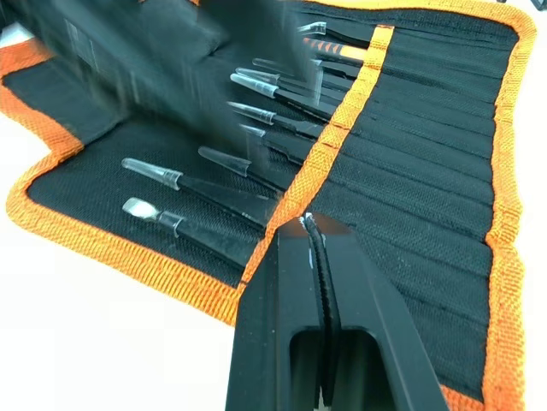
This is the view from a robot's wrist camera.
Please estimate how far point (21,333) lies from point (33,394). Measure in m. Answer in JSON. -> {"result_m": 0.019}
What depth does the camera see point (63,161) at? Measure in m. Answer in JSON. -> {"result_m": 0.136}
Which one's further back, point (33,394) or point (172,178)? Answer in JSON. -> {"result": "point (172,178)"}
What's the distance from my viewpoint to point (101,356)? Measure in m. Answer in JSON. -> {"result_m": 0.094}
